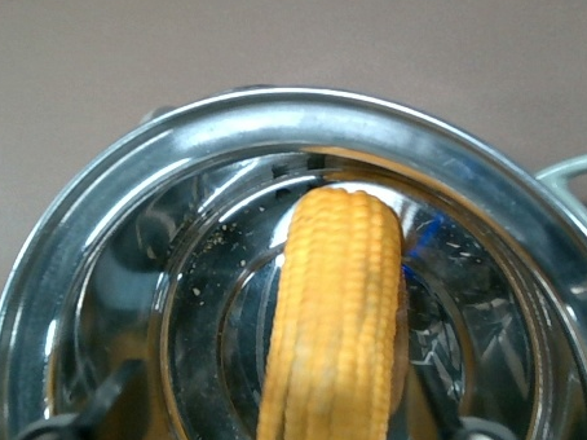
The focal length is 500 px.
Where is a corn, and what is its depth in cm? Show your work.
Position in the image: (326, 396)
Edges: (270, 343), (392, 361)
Size in the image = √((392 - 270)² + (361 - 343)²) = 123 px
Actual size ≈ 4.4 cm
Depth = focal length · actual size / size in the image = 500 · 4.4 / 123 = 17.9 cm
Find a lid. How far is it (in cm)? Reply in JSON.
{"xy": [150, 263], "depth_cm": 21.0}
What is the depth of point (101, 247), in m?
0.183
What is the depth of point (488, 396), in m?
0.206
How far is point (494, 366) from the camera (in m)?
0.206
